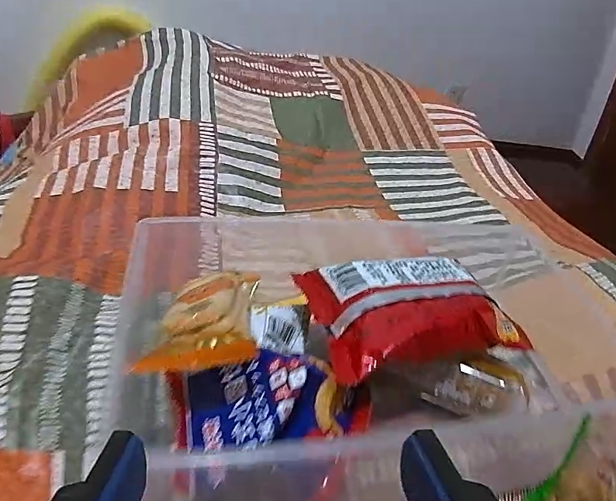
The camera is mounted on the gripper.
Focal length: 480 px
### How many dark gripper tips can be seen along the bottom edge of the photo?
There are two dark gripper tips.

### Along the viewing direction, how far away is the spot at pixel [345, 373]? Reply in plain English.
That's 0.208m.

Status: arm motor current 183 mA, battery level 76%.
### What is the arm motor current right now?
The arm motor current is 183 mA.

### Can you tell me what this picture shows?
A clear plastic bin holding several packaged items sits in front of a bed or similar surface covered with a striped patchwork cover, with two dark gripper tips at the bottom edge.

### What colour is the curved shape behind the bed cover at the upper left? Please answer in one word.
Yellow

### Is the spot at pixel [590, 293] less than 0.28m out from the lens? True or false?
False.

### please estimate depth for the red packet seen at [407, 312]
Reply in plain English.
Approximately 0.226m.

